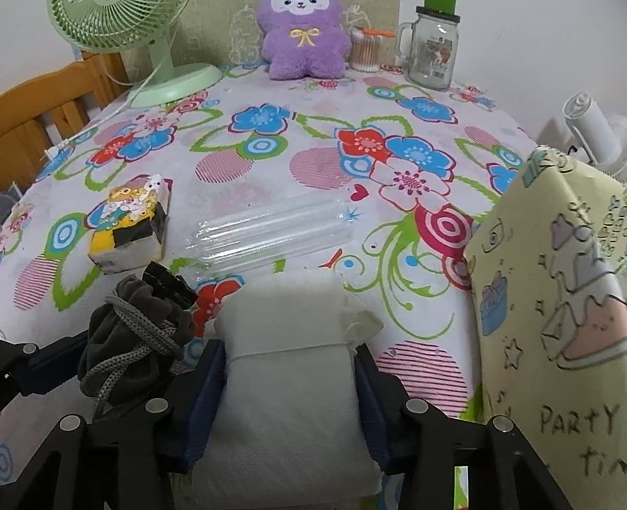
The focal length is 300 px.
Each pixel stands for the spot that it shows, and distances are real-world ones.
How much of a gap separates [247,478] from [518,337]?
121 millimetres

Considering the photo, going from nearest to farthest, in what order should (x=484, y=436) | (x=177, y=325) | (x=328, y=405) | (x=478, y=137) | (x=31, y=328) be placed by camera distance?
(x=484, y=436) < (x=328, y=405) < (x=177, y=325) < (x=31, y=328) < (x=478, y=137)

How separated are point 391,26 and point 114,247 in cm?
60.4

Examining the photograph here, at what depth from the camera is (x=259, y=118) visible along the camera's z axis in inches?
12.61

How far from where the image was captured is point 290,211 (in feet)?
0.71

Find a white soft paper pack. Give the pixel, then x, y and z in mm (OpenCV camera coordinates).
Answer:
[288, 391], at (-7, 44, 89)

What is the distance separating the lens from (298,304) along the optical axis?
0.11 metres

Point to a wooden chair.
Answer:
[25,132]

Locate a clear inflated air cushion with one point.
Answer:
(274, 235)

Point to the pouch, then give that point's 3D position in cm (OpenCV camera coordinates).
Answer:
(127, 343), at (-7.3, 3.4, 9.9)

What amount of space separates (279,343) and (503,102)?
0.77 meters

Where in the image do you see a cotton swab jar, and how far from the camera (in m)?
(364, 51), 0.432 m

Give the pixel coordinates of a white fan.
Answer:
[605,143]

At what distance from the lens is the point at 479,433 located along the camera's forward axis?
0.07 m

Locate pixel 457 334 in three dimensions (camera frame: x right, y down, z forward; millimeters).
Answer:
(85, 45, 157)

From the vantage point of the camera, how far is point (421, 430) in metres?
0.07

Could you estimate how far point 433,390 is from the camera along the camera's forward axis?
0.14 m

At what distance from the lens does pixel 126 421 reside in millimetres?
60

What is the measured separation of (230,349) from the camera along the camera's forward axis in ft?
0.33

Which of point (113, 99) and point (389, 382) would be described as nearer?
point (389, 382)

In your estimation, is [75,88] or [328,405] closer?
[328,405]

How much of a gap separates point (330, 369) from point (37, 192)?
15.85 inches

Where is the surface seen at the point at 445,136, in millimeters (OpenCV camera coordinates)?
(155, -138, 308)
